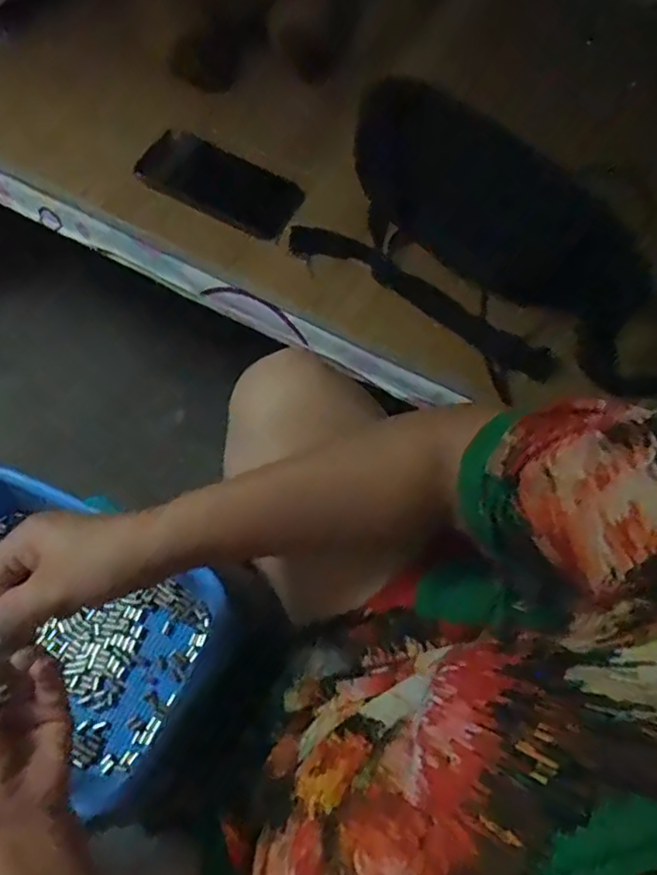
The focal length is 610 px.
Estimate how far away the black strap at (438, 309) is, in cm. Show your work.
Endpoints: (289, 232), (545, 382)
Actual size ≈ 28.6 cm
Size in pixels = √((545 − 289)² + (382 − 232)²) = 297 px
Distance from the camera = focal length × actual size ÷ size in pixels = 610 × 28.6 ÷ 297 = 58.7 cm
